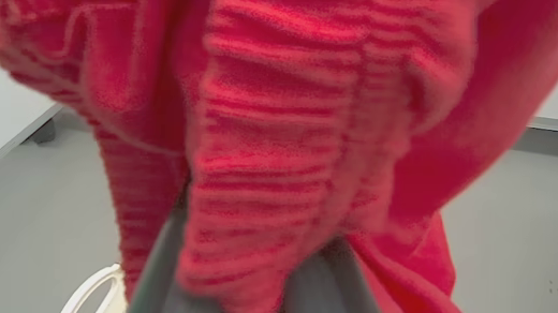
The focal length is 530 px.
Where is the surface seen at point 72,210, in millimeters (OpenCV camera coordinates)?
(-325, 86, 821)

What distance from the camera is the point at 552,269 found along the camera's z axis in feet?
2.24

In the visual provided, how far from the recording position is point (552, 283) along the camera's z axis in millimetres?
669

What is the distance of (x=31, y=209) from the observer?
2.712 ft

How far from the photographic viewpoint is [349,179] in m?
0.07

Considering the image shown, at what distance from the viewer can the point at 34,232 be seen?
2.588 ft

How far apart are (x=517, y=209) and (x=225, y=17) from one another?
787 millimetres

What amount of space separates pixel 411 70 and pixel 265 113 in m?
0.02

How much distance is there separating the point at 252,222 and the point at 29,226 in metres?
0.83

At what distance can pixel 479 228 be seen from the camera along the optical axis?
0.74 metres

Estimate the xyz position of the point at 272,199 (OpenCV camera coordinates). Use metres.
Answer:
(-0.001, 0.005, 0.065)

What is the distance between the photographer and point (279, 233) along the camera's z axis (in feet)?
0.22

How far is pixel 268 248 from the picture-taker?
0.07 m

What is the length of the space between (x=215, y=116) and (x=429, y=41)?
0.082ft

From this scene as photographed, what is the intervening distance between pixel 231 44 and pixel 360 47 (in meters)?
0.01

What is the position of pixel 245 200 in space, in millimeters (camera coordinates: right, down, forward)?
(-4, 5, 64)

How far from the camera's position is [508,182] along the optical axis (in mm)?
807
